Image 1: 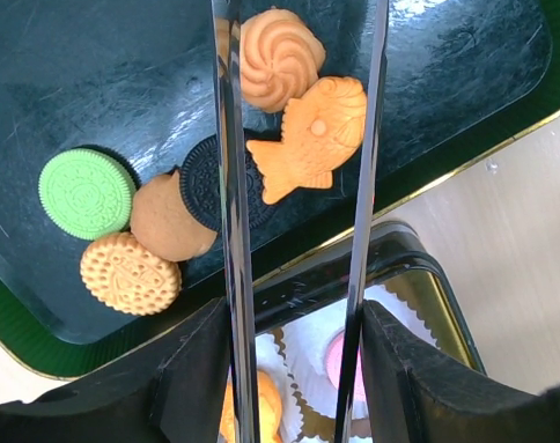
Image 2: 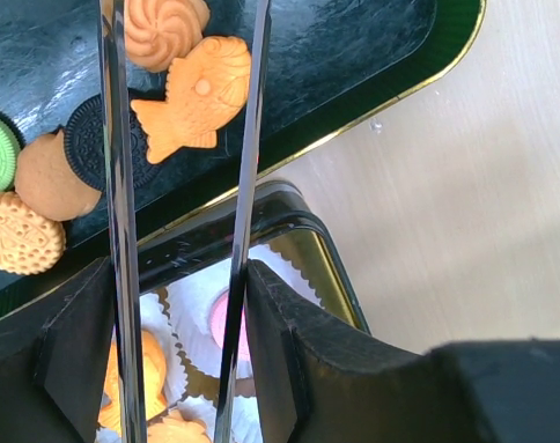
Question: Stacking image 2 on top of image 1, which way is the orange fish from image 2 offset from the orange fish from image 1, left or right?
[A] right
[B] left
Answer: [B]

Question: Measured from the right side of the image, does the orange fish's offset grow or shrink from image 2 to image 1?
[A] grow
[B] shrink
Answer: [B]

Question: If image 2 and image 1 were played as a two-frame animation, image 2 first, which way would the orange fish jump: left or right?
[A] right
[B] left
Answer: [A]

